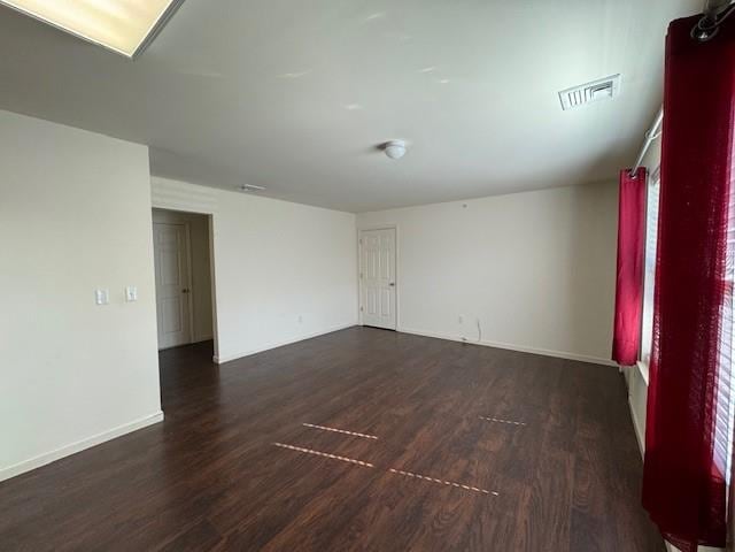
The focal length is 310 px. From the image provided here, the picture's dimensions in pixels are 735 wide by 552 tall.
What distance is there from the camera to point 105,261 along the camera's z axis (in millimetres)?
2438

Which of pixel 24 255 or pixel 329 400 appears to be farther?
pixel 329 400

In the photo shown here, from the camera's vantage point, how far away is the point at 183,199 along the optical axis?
3791mm

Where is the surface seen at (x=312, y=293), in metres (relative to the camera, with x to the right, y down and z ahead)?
(-0.98, 0.32, 5.60)

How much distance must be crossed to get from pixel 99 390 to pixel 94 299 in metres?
0.71

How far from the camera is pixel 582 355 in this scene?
4.16 metres

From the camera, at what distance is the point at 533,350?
4.54 metres

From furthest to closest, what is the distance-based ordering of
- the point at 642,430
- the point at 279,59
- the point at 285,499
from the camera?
the point at 642,430, the point at 285,499, the point at 279,59

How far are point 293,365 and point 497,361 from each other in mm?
2728

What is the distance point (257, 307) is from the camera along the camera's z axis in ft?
15.3

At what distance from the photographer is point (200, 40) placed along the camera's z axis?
1340 mm

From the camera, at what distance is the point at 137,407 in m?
2.63

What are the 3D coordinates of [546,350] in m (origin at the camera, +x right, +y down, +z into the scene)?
(2.54, 1.05, 4.43)

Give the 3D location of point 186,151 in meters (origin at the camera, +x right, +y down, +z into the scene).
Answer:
(-1.57, -1.08, 2.71)

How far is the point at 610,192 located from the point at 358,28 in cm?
405

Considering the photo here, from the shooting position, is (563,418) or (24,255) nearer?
(24,255)

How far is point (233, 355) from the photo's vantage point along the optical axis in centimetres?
435

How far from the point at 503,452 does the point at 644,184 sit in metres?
2.46

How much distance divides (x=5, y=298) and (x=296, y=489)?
2.23 m

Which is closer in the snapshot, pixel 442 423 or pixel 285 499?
pixel 285 499

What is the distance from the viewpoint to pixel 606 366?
394cm

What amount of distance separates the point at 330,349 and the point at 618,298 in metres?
3.63

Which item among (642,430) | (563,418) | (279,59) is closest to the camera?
(279,59)
